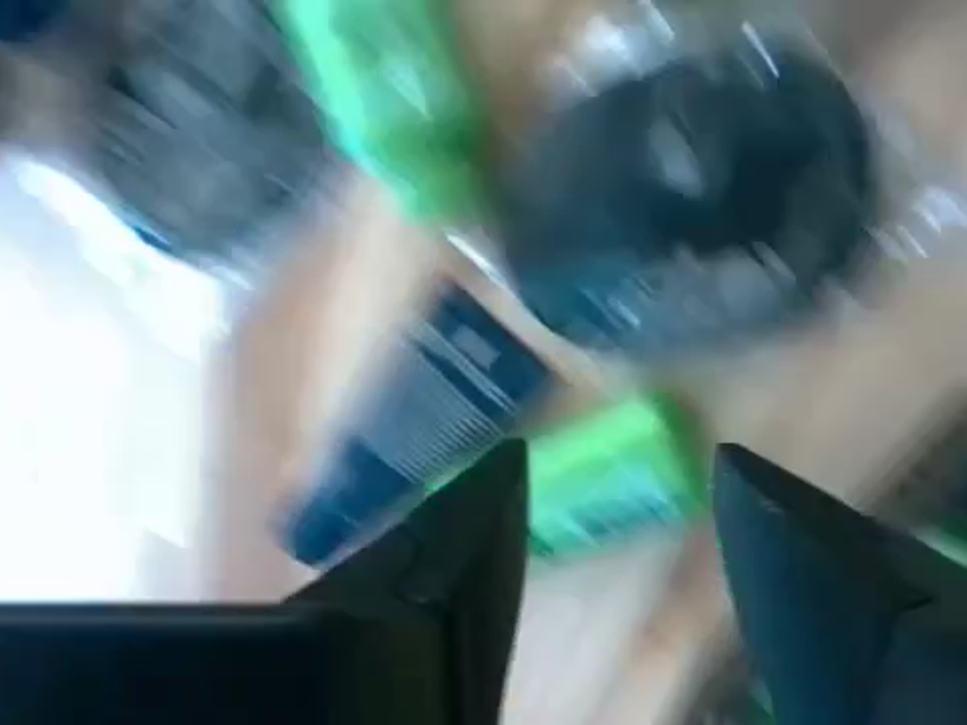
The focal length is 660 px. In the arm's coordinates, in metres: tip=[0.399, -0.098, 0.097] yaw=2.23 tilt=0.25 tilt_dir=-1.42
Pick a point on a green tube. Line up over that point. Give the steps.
Green tube: pixel (605, 474)
Where the gripper would land: (657, 370)
Gap right in the image ≈ -0.012 m
Gap up in the image ≈ -0.026 m
Image right, in the arm's axes = (cos(yaw), sin(yaw)) = (cos(2.23), sin(2.23)) = (-0.612, 0.790)
Image up, in the arm's axes = (-sin(yaw), cos(yaw)) = (-0.790, -0.612)
Move = gap right × image right + gap up × image up = -0.012 × (-0.612, 0.790) + (-0.026) × (-0.790, -0.612) = (0.028, 0.006) m
Goal = tip + move = (0.399, -0.098) + (0.028, 0.006) = (0.427, -0.092) m
Distance to move = √(0.028² + 0.006²) = 0.029 m
Lined up before the move (within 0.02 m)? 0.029 ≥ 0.02, so no
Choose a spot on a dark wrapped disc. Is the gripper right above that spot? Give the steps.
Dark wrapped disc: pixel (696, 192)
Where the gripper would land: (657, 370)
Gap right in the image ≈ 0.009 m
Gap up in the image ≈ 0.050 m
Image right, in the arm's axes = (cos(yaw), sin(yaw)) = (cos(2.23), sin(2.23)) = (-0.612, 0.790)
Image up, in the arm's axes = (-sin(yaw), cos(yaw)) = (-0.790, -0.612)
Move = gap right × image right + gap up × image up = 0.009 × (-0.612, 0.790) + 0.050 × (-0.790, -0.612) = (-0.045, -0.023) m
Goal = tip + move = (0.399, -0.098) + (-0.045, -0.023) = (0.354, -0.121) m
Distance to move = √((-0.045)² + (-0.023)²) = 0.051 m
Lined up (within 0.02 m)? 0.051 ≥ 0.02, so no
